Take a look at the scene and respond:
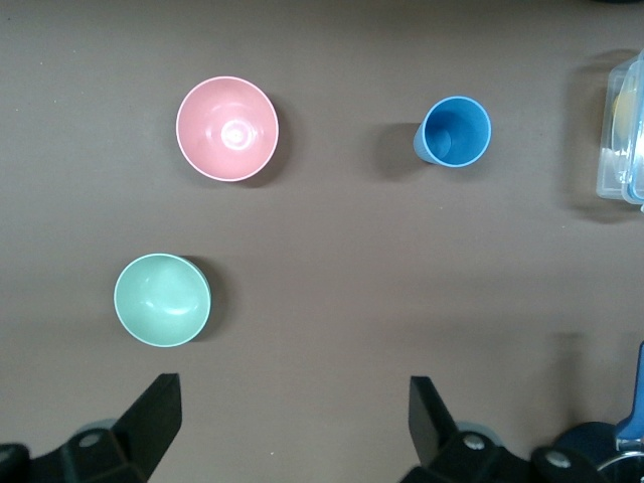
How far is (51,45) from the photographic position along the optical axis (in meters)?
0.55

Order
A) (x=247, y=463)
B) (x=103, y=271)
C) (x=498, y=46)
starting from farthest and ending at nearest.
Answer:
(x=247, y=463) → (x=103, y=271) → (x=498, y=46)

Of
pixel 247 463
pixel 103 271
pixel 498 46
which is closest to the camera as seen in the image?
pixel 498 46

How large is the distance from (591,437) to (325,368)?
0.42m

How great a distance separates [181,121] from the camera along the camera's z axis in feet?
1.72

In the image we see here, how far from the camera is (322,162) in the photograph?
0.57m

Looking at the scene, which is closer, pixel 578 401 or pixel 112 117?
pixel 112 117

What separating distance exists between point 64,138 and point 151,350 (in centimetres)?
34.5

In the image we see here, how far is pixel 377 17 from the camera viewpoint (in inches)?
21.63

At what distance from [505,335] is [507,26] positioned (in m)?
0.46

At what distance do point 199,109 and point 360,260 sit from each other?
314mm

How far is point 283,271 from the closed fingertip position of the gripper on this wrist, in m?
0.43

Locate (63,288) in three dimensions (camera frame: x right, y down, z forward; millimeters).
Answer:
(-404, 70, 598)

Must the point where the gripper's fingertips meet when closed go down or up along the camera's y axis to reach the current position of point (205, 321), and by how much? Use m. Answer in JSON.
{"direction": "down", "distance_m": 0.052}

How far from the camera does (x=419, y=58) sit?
0.56 m

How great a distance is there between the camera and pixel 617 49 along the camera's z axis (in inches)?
21.85

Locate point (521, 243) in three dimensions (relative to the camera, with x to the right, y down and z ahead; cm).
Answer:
(30.0, 0.0, 58.9)

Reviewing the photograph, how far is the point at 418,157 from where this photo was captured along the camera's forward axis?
0.57 m

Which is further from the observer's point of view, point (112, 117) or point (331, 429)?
point (331, 429)

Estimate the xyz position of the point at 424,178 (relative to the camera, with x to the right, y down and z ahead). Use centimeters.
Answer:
(14.8, -9.6, 57.7)

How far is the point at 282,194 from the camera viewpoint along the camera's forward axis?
0.58 m

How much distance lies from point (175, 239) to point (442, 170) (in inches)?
16.28

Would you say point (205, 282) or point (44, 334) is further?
point (44, 334)

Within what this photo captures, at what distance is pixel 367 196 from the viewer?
1.904 ft

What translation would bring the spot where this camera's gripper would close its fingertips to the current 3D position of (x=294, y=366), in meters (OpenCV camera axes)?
(-0.037, 0.135, 0.449)

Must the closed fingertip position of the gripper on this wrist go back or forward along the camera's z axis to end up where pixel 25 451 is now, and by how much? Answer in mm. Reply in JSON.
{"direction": "back", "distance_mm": 57}

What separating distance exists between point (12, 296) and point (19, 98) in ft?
0.98
